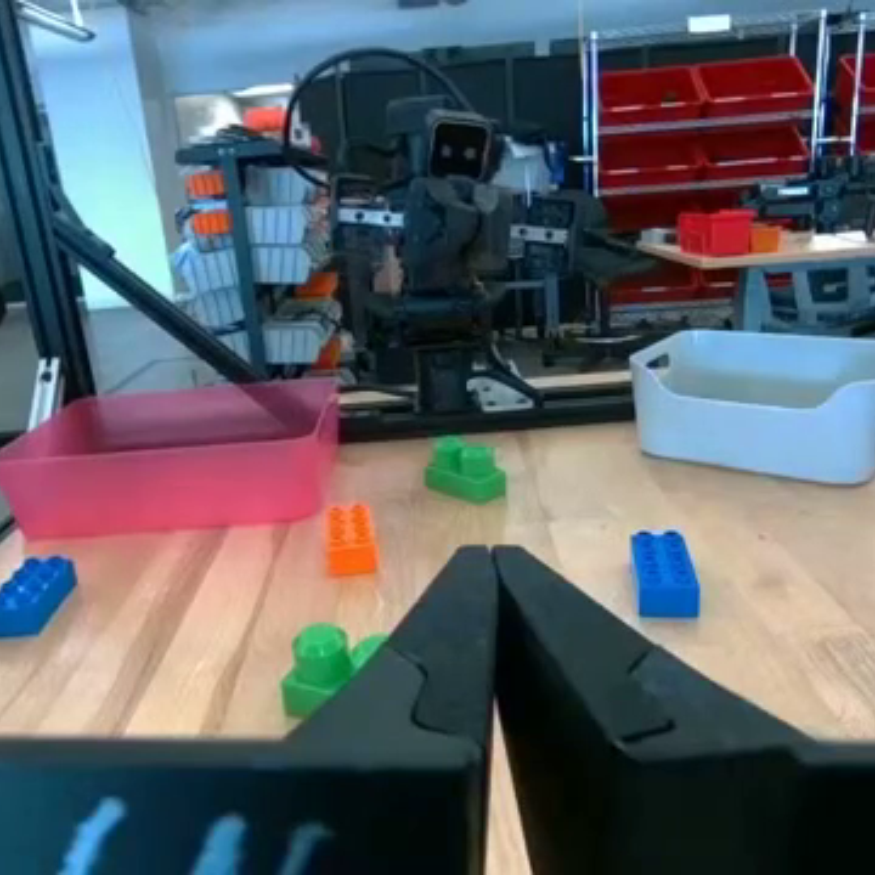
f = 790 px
Were the small blue block @ 659,550 and the orange block @ 351,533 swapped, would the camera then see the orange block @ 351,533 to the right or left of the small blue block @ 659,550?

right

If the arm must stay on the far side of the small blue block @ 659,550 from the orange block @ 351,533, which side of the small blue block @ 659,550 should it be on, right or left?

right

